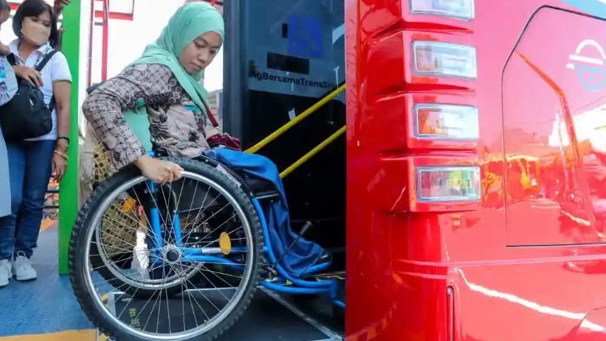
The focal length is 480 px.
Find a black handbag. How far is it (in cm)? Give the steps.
Pixel: (27, 109)
Edge pixels: (19, 141), (51, 51)
Apparent size = sqrt((51 - 19)^2 + (141 - 51)^2) = 96 px
Actual size: about 45.2 cm
Depth = focal length * actual size / apparent size = 480 * 45.2 / 96 = 226.0 cm
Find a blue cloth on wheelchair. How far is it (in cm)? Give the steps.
Pixel: (273, 211)
Edge pixels: (229, 149), (307, 268)
Apparent size = sqrt((307 - 229)^2 + (268 - 149)^2) = 142 px
Actual size: about 54.9 cm
Depth = focal length * actual size / apparent size = 480 * 54.9 / 142 = 185.6 cm
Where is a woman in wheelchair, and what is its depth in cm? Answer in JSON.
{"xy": [177, 204], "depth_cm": 169.1}
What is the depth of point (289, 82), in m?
2.66
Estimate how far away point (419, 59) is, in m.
1.19
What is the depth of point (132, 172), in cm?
159.8
